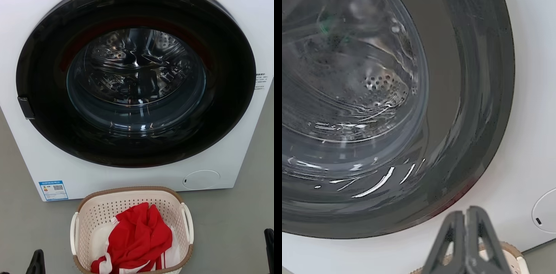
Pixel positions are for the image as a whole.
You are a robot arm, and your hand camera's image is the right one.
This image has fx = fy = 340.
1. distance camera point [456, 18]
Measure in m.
approx. 0.320 m
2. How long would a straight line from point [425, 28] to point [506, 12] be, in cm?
approx. 8.0 cm
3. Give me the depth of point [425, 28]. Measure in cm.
approx. 33.3 cm
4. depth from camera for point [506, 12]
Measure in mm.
approx. 323 mm
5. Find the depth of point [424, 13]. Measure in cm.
approx. 32.5 cm
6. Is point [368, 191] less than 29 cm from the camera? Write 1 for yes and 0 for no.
0
